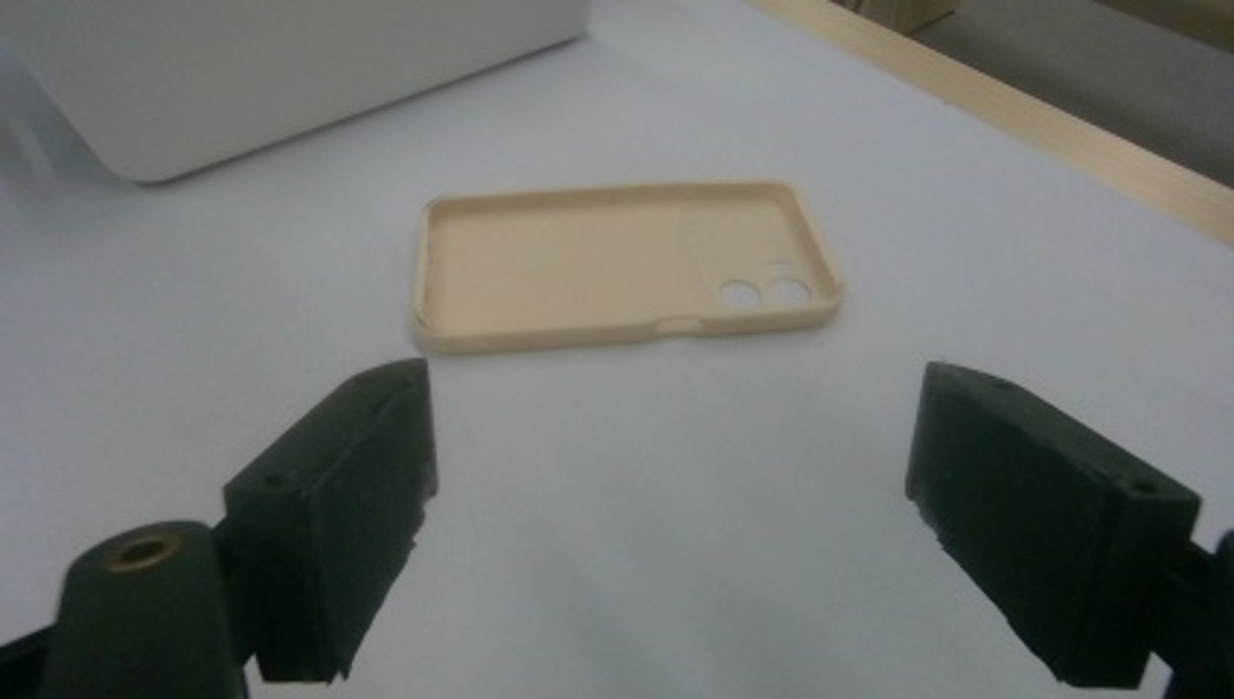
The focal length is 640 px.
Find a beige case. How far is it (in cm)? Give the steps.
Position in the image: (627, 269)
Edges: (413, 279), (823, 250)
Apparent size = sqrt((823 - 413)**2 + (279 - 250)**2) = 411 px
Physical size ~ 17.0 cm
Depth = focal length * physical size / apparent size = 640 * 17.0 / 411 = 26.5 cm
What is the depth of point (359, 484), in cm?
7.2
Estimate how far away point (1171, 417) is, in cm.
23.1
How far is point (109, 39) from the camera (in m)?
0.237
